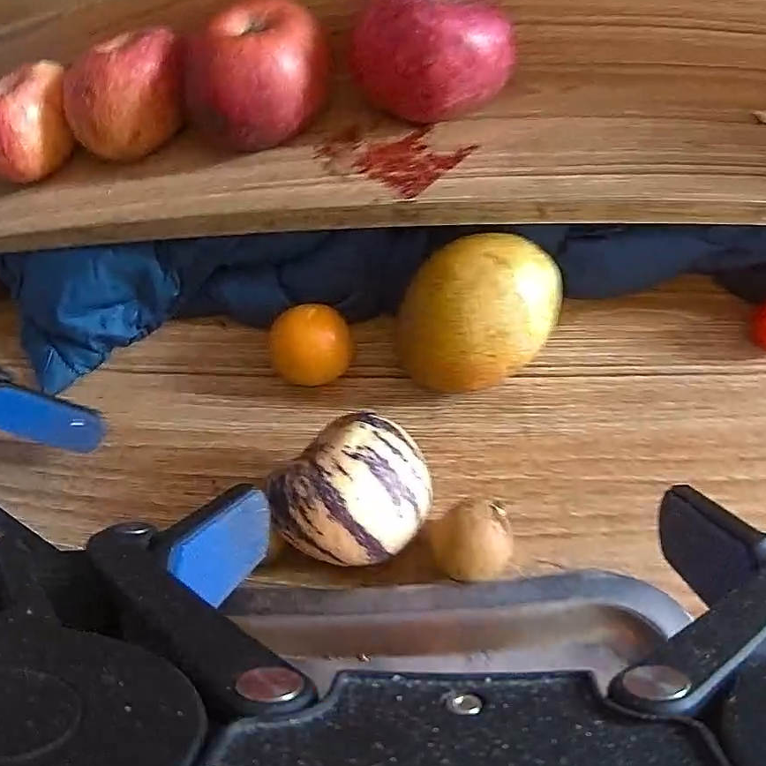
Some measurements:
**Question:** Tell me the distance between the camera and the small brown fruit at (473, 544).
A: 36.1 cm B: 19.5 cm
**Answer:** B

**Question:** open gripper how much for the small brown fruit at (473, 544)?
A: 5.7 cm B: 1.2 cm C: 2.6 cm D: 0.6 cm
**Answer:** C

